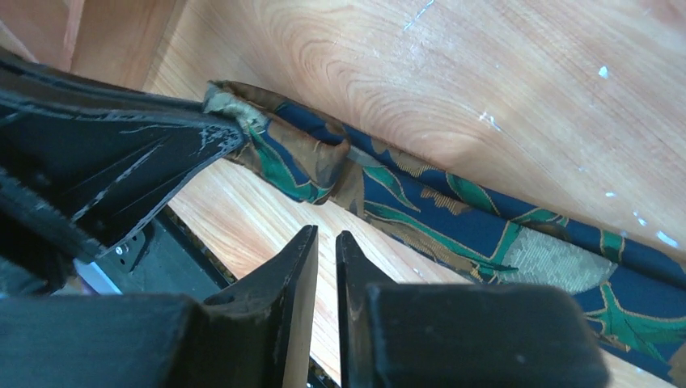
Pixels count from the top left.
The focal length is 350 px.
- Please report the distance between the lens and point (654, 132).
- About 124 mm.
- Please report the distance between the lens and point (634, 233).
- About 138 mm.
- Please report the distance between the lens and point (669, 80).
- About 118 mm.
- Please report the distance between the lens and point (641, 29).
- About 116 mm.
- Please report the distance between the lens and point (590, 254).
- About 137 mm.
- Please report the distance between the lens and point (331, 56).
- About 167 mm.
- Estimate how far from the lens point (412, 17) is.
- About 146 mm.
